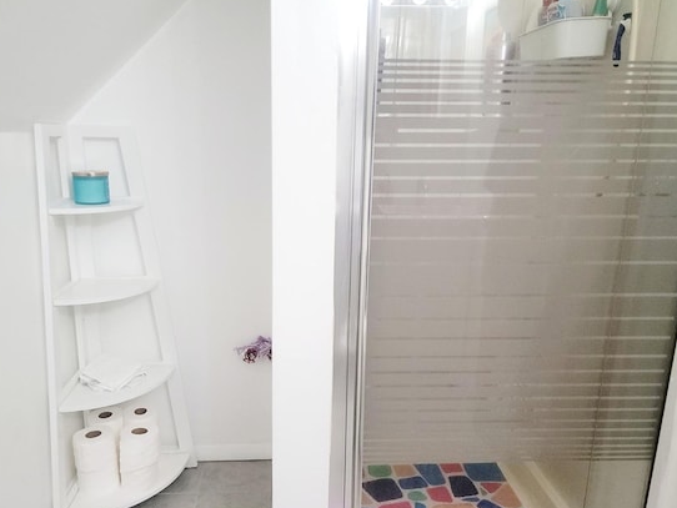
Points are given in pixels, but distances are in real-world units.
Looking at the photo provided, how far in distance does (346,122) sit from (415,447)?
30.3 inches

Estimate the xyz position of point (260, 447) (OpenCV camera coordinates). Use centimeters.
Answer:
(-33, 82, 222)

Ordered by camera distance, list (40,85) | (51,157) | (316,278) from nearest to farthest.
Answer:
(316,278), (40,85), (51,157)

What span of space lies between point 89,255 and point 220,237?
19.4 inches

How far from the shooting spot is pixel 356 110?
1.10 m

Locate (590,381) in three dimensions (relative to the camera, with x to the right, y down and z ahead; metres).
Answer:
(0.61, 0.31, 1.31)

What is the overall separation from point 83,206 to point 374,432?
1.20 m

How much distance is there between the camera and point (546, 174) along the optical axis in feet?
3.87

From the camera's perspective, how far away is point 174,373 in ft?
6.80

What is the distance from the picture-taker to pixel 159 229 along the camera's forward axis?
2.02 metres

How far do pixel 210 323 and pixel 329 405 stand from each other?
3.34ft

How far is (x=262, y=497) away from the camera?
1989mm

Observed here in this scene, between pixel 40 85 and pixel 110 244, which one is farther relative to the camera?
pixel 110 244

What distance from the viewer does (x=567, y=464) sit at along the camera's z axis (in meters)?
1.36

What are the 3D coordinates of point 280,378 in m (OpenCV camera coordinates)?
(-0.13, 0.28, 1.20)

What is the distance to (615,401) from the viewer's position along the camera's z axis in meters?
1.34

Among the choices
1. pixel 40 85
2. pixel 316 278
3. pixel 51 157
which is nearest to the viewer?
pixel 316 278

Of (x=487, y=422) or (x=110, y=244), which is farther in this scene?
(x=110, y=244)

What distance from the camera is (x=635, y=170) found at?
1230mm

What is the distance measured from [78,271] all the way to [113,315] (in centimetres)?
22

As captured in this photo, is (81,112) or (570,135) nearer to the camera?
(570,135)

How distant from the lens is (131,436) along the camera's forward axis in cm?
184

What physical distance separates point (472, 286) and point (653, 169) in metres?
0.50
